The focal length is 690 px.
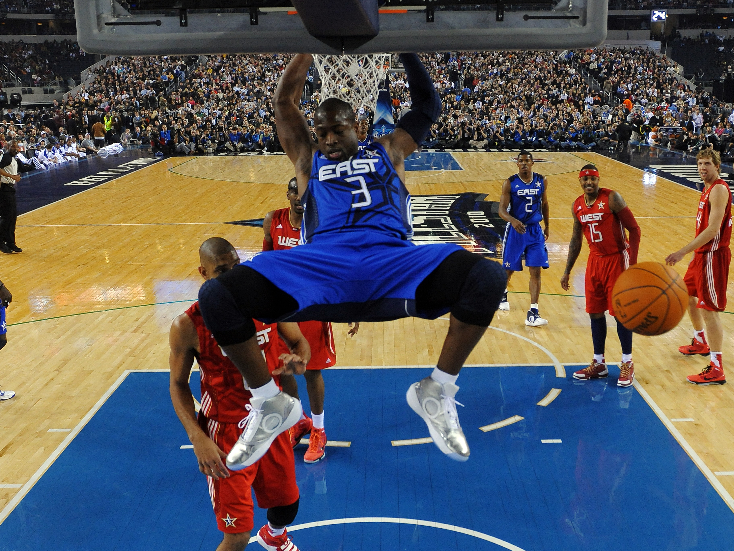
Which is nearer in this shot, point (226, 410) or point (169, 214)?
point (226, 410)

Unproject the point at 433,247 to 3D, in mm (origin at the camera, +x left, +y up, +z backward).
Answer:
(-235, 98, -2466)

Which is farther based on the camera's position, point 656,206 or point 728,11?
point 728,11

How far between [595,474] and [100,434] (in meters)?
3.67

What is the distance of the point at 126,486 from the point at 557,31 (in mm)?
3830

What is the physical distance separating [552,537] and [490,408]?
1.71 meters

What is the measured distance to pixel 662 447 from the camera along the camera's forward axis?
5.08m

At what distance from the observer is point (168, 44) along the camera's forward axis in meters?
2.97

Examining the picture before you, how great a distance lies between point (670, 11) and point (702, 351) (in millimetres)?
38575

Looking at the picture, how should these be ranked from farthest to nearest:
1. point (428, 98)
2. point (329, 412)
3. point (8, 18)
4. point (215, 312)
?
point (8, 18) → point (329, 412) → point (428, 98) → point (215, 312)

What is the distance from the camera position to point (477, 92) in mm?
28011

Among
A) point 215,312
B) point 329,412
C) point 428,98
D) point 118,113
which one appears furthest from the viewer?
point 118,113

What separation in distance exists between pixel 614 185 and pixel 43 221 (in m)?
12.5

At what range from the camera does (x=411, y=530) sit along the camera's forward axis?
4.17 metres

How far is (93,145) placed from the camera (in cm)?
2478

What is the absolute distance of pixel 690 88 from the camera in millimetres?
32514

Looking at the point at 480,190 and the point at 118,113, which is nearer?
the point at 480,190

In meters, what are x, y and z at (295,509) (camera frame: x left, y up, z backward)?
(0.37, -1.21, -3.59)

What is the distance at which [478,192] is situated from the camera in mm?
15515

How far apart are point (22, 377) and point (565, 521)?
4.98m

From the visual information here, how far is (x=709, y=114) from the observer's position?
25858 millimetres

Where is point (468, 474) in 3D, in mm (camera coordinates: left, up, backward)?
(-698, -1367, -4794)

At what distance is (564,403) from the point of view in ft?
19.2
